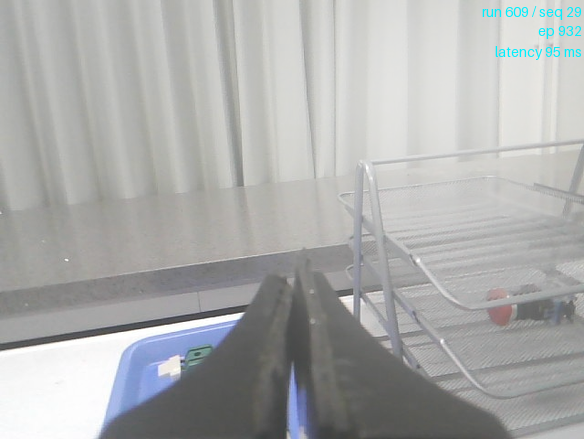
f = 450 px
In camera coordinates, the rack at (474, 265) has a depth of 50.1 cm.
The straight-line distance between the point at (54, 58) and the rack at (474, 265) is 102.5 cm.
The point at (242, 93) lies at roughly 117.0 cm from the camera.
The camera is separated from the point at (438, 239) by 57.2 cm.
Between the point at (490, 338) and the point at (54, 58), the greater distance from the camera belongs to the point at (54, 58).
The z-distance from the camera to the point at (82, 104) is 111.9 cm.
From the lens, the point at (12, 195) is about 111.3 cm away.
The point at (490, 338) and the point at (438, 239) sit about 14.4 cm from each other.
